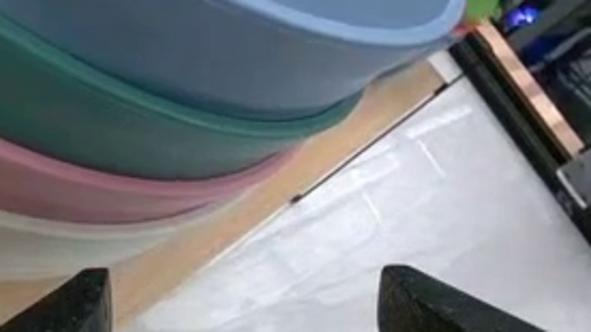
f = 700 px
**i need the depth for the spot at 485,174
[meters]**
Approximately 0.743 m.

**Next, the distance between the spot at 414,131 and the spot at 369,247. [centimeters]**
Estimated: 18.2 cm.

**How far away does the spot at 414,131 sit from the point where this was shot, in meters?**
0.699 m from the camera.

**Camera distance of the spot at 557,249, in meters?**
Somewhere near 0.756 m.

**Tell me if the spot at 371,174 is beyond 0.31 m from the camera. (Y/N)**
Y

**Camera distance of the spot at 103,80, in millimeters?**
Its depth is about 92 mm.

